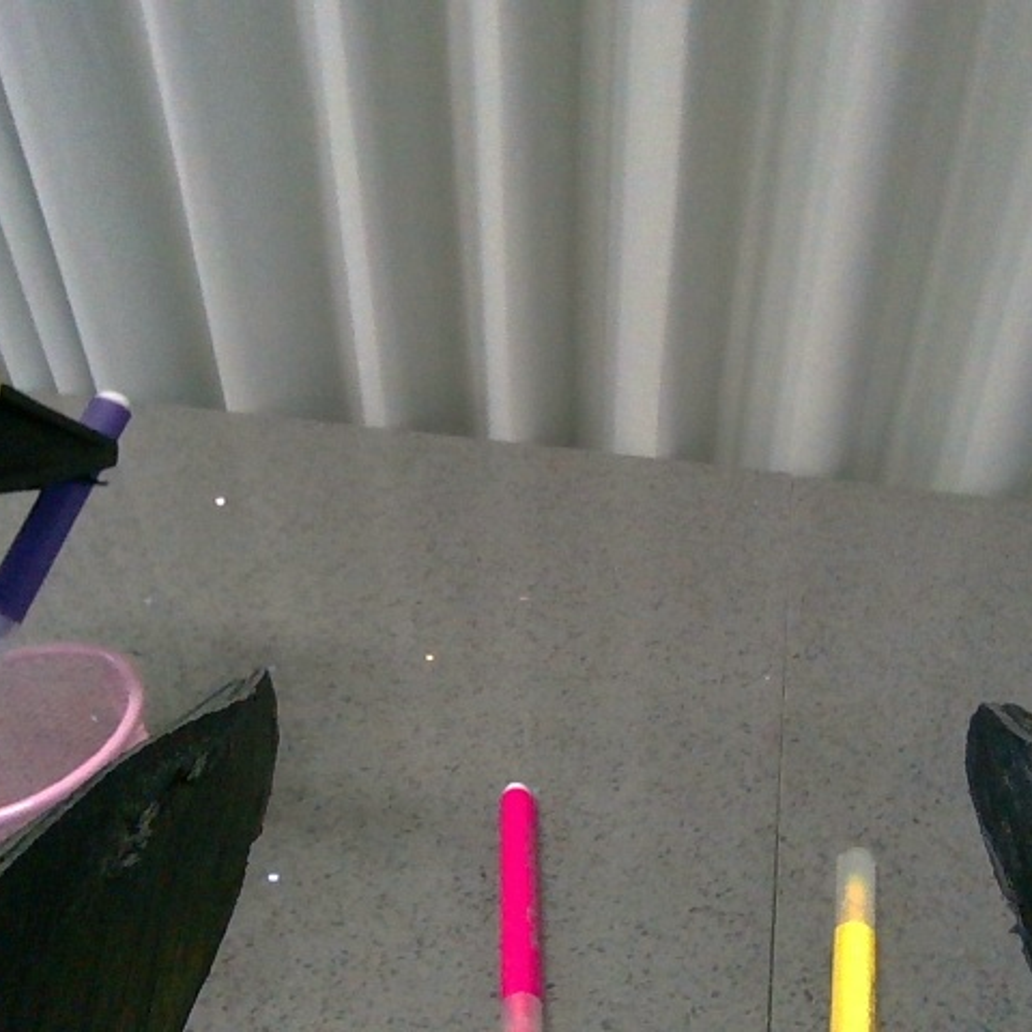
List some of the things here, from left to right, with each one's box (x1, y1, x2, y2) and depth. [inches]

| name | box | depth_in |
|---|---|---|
| pink marker | [499, 783, 544, 1032] | 13.4 |
| yellow marker | [830, 847, 877, 1032] | 12.4 |

